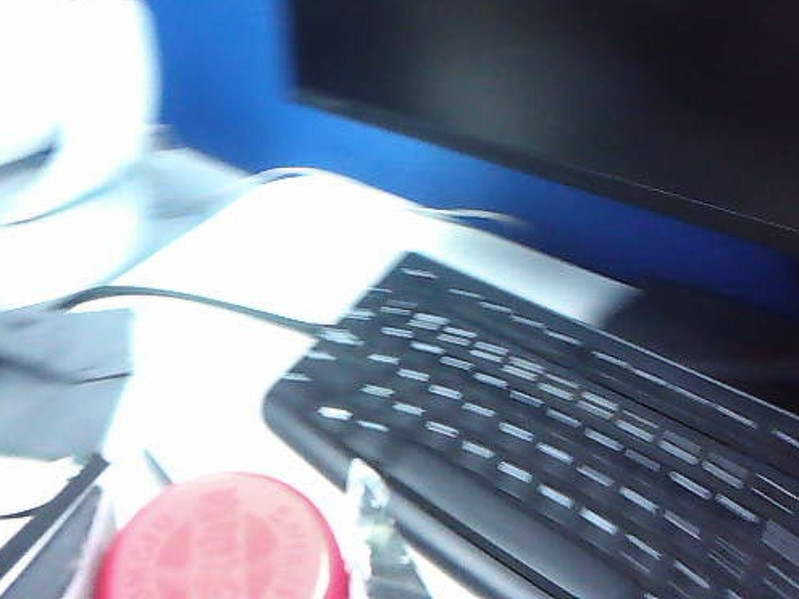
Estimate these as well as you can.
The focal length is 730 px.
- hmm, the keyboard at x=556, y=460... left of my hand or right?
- right
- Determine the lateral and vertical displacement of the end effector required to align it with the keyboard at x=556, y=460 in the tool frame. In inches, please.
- right: 4.9 in and down: 7.6 in
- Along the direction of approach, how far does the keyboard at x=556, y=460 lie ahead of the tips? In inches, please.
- 6.6 in
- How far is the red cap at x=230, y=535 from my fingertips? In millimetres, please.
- 6 mm
